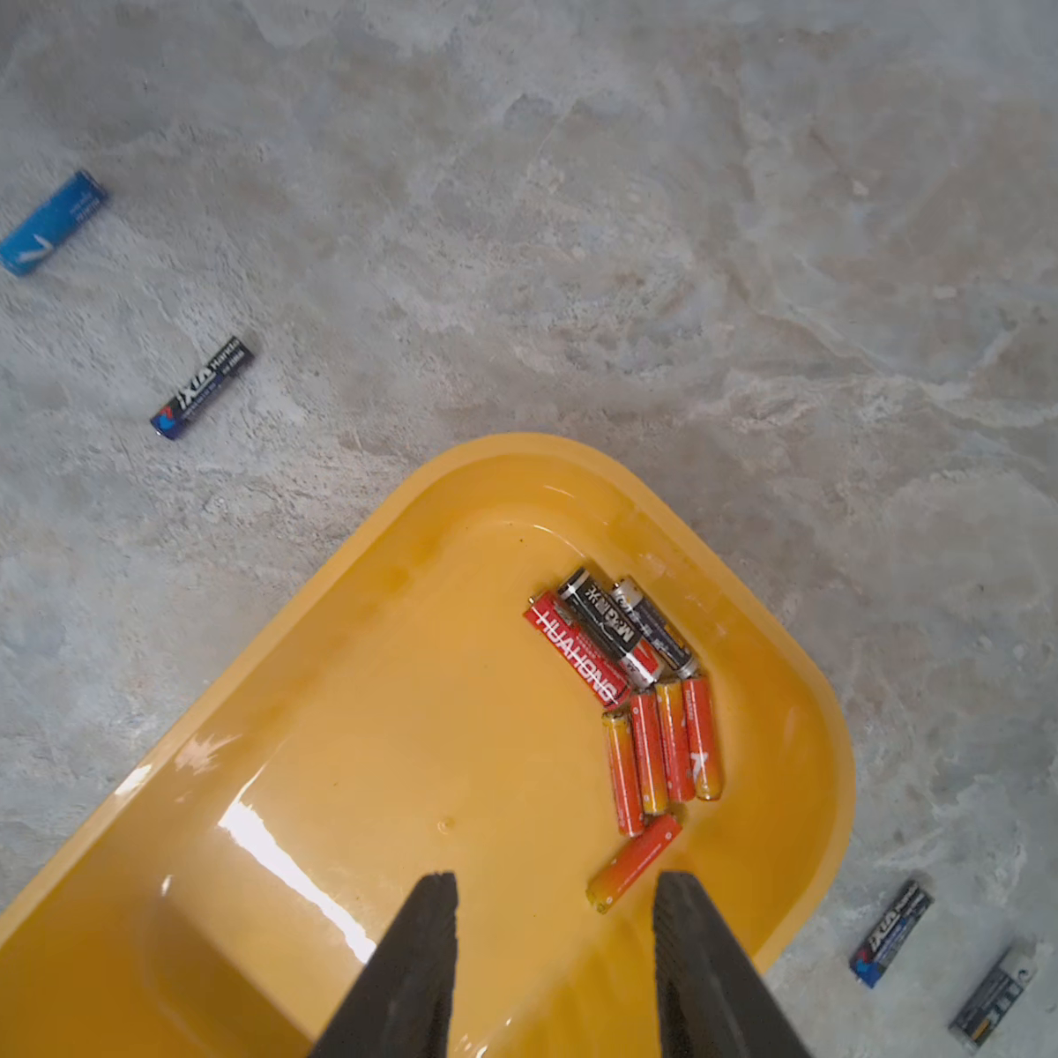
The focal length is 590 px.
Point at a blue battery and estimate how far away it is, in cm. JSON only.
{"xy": [78, 200], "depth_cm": 22.1}
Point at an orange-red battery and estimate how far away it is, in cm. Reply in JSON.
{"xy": [643, 850], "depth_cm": 22.8}
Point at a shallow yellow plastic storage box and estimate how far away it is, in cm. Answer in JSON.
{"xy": [390, 747], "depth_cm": 22.9}
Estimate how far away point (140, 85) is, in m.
0.234
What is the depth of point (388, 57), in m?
0.243
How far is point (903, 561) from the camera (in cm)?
25.2
